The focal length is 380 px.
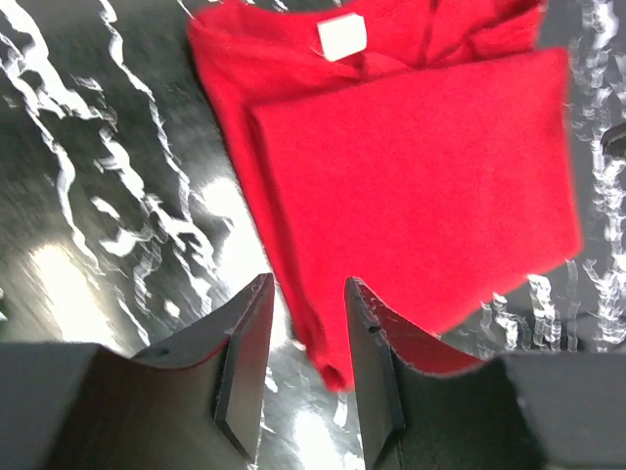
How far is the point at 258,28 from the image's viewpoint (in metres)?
0.217

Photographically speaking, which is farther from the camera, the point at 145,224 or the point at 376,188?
the point at 376,188

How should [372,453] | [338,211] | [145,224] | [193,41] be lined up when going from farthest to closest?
[338,211]
[145,224]
[193,41]
[372,453]

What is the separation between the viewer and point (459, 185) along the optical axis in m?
0.266

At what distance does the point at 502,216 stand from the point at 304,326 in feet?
0.545

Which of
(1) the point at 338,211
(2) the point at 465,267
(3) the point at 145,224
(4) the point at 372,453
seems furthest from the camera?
(2) the point at 465,267

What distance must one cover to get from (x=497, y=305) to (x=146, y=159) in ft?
1.019

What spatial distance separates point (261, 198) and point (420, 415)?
0.620 ft

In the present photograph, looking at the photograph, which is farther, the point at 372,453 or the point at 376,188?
the point at 376,188

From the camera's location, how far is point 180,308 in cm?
22.7

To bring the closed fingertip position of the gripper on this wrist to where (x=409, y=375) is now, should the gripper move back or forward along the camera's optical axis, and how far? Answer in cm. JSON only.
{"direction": "back", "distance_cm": 9.2}

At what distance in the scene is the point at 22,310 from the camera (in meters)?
0.194

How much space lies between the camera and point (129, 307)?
0.215 meters

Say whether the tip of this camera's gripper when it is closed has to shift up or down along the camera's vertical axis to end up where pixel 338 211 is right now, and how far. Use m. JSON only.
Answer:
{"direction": "up", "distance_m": 0.036}

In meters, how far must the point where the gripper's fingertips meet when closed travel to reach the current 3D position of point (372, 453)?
0.070

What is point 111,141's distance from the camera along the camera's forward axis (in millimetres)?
199

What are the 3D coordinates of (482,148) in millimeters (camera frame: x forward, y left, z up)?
(273, -121, 65)

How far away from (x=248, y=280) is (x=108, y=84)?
133 millimetres

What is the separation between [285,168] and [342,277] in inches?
2.99

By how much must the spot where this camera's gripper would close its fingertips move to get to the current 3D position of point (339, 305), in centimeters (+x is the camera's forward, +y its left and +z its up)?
(9.0, -1.8, -2.3)

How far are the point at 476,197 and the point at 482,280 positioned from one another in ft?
0.196

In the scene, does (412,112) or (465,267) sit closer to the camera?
(412,112)

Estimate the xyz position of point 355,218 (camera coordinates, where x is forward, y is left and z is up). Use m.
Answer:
(0.240, -0.026, 0.012)

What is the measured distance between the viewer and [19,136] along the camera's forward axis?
0.598 ft

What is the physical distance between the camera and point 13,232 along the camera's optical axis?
0.614ft

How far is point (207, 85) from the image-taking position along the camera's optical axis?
203 millimetres

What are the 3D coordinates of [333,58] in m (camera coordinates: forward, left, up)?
(0.235, -0.011, 0.111)
